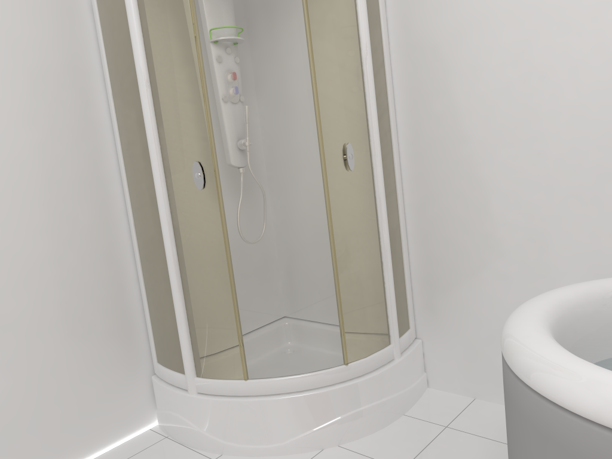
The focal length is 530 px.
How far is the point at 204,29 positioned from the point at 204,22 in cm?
3

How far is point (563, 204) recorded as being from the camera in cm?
194

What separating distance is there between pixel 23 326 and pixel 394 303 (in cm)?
147

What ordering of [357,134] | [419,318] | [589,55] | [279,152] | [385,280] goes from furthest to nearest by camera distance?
[279,152] → [419,318] → [385,280] → [357,134] → [589,55]

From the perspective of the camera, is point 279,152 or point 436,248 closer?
point 436,248

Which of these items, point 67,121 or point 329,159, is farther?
point 67,121

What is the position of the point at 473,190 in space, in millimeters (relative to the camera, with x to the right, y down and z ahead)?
(684, -160, 2162)

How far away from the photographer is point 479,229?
218cm

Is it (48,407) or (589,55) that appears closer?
(589,55)

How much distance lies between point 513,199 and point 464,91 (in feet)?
1.55

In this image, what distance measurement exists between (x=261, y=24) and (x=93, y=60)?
0.91 metres

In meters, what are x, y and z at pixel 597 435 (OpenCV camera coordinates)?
(0.56, 0.40, 1.02)

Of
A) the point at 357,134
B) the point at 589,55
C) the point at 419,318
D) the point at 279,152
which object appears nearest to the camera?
the point at 589,55

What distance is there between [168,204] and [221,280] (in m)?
0.36

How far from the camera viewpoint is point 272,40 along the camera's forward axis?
8.90ft

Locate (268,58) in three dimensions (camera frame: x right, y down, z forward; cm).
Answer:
(-20, -89, 276)

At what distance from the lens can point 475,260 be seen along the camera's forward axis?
221 cm

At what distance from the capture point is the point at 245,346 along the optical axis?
9.02ft

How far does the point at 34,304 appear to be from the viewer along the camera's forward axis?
2055 millimetres

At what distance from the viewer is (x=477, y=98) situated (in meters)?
2.08

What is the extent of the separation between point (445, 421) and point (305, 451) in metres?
0.59

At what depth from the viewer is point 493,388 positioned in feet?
7.45

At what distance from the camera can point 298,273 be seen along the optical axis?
2.91 m
